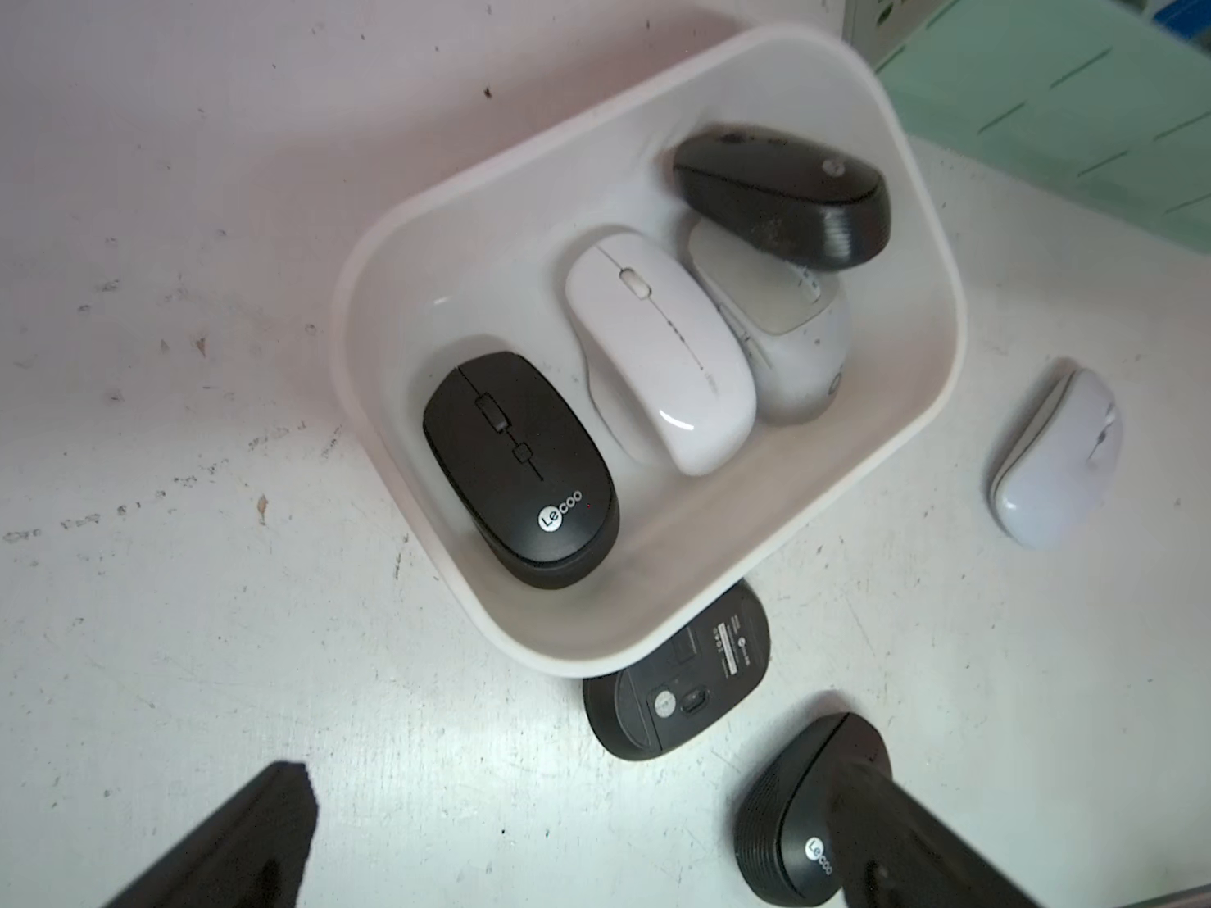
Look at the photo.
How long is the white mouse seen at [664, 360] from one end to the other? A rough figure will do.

11 centimeters.

